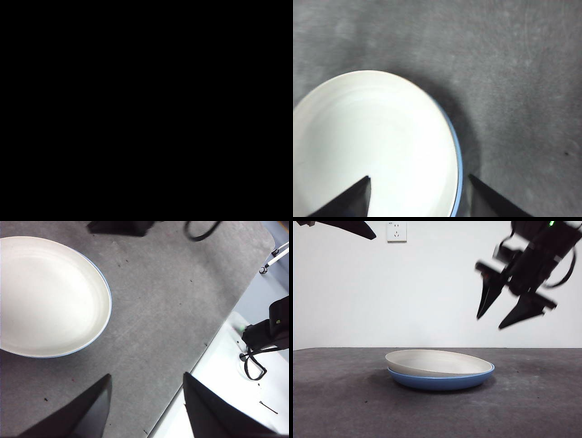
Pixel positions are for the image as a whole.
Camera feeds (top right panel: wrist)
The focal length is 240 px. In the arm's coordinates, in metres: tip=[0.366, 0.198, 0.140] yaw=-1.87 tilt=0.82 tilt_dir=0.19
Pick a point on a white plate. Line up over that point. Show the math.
White plate: at (362, 163)
Where the gripper would land: (463, 192)
Gap right in the image ≈ -0.115 m
Gap up in the image ≈ 0.034 m
Image right, in the arm's axes = (cos(yaw), sin(yaw)) = (cos(-1.87), sin(-1.87)) = (-0.295, -0.956)
Image up, in the arm's axes = (-sin(yaw), cos(yaw)) = (0.956, -0.295)
Move = gap right × image right + gap up × image up = -0.115 × (-0.295, -0.956) + 0.034 × (0.956, -0.295) = (0.066, 0.100) m
Goal = tip + move = (0.366, 0.198) + (0.066, 0.100) = (0.432, 0.298) m
Length of the move = √(0.066² + 0.100²) = 0.120 m
Lined up before the move (within 0.02 m)? 0.120 ≥ 0.02, so no
